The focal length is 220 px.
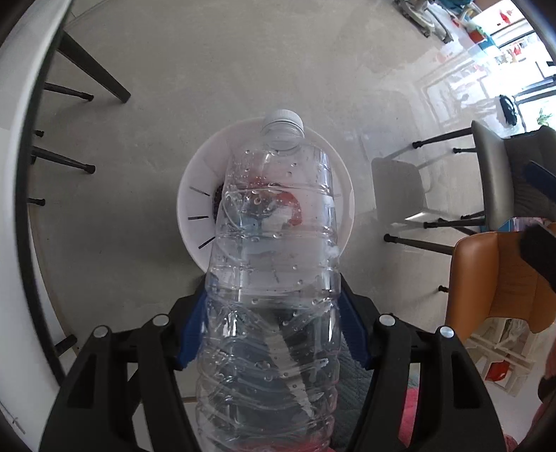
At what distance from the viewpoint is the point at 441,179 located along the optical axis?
0.996 metres

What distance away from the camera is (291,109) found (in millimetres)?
818

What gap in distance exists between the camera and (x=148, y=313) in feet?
2.469

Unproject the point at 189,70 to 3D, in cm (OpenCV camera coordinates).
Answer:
(-38.9, -69.2, 72.9)

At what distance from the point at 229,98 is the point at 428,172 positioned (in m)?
1.070

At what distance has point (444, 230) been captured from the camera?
1015 mm

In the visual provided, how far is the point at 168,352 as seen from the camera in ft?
0.199

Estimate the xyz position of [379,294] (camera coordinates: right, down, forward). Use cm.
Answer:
(49.1, 32.9, 94.0)

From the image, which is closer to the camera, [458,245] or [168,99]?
[458,245]

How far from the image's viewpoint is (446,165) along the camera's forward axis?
3.306 feet

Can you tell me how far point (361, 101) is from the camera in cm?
87.6

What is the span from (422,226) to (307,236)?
1131 mm

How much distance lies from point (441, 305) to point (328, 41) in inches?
67.37

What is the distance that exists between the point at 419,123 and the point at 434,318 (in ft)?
3.929

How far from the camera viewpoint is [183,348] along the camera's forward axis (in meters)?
0.066

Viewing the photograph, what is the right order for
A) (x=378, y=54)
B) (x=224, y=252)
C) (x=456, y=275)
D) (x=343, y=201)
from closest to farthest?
(x=224, y=252)
(x=343, y=201)
(x=456, y=275)
(x=378, y=54)

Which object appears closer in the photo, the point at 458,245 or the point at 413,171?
the point at 458,245

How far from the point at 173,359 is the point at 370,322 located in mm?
75

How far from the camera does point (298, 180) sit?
13.4 centimetres

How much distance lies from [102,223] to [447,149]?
1894 mm

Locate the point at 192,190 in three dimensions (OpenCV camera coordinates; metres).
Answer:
(-0.126, -0.053, 0.303)

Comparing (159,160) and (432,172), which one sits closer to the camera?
(159,160)

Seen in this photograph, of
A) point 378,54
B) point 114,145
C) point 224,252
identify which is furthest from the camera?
point 378,54
